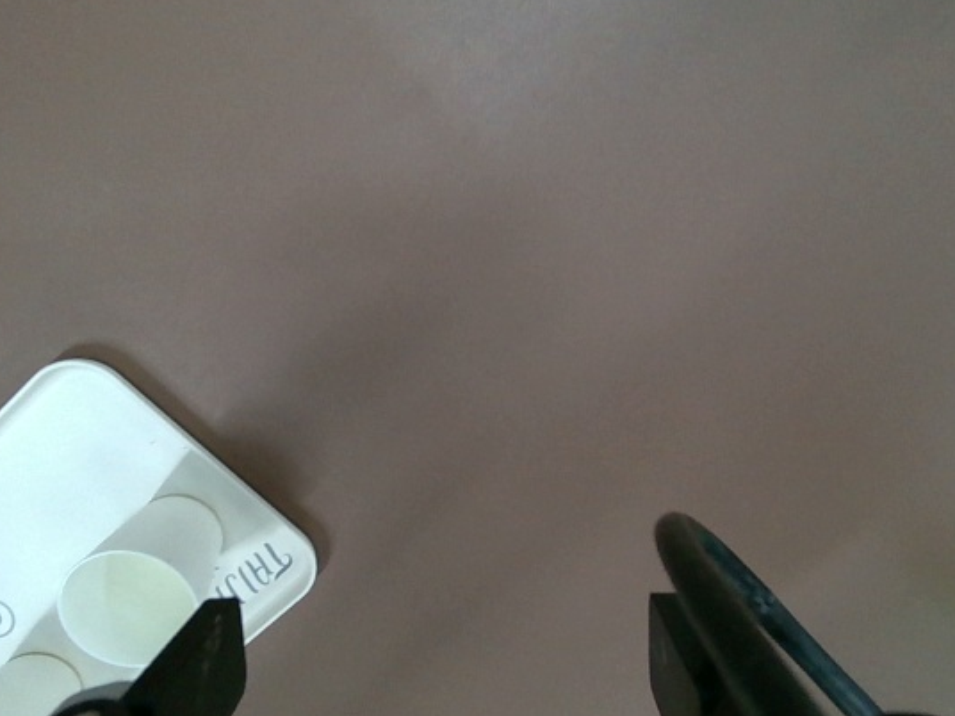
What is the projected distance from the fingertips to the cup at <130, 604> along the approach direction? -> Approximately 21.3 cm.
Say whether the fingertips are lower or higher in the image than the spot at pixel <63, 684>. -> Higher.
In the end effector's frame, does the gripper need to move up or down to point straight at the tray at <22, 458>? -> Down.
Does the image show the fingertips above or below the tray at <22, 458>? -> Below.
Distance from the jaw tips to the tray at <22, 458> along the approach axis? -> Approximately 27.0 cm.
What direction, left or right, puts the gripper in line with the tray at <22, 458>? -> Left.
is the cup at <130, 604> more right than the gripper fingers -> No.
